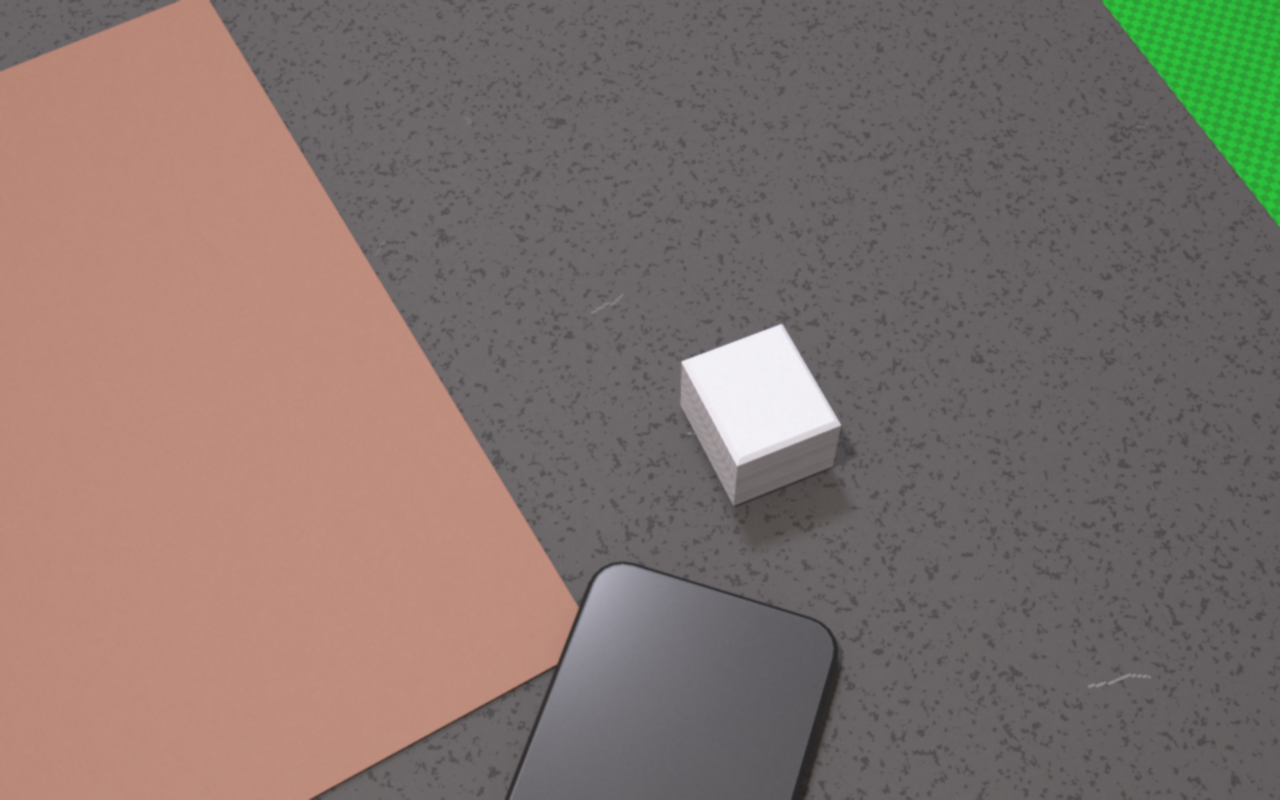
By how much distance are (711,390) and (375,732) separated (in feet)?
0.421

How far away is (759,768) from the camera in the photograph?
393 millimetres

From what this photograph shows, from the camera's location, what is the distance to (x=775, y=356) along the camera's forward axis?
1.426ft

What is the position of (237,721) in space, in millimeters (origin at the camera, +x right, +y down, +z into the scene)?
(-106, 84, 407)

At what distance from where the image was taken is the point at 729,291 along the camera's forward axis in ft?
1.570

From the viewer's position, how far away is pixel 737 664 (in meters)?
0.407

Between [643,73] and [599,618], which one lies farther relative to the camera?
[643,73]

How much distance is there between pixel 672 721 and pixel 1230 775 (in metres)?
0.144

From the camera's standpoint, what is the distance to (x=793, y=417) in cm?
42.5

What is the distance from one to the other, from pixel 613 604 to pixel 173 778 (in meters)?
0.122

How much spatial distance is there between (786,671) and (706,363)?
8.8 cm

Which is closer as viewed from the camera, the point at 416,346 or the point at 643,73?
the point at 416,346

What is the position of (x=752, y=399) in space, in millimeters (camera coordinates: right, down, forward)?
(31, 0, 428)

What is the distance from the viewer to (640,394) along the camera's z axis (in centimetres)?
46.0

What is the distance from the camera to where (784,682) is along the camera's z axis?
1.326 feet

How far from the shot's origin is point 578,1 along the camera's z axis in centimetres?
54.3
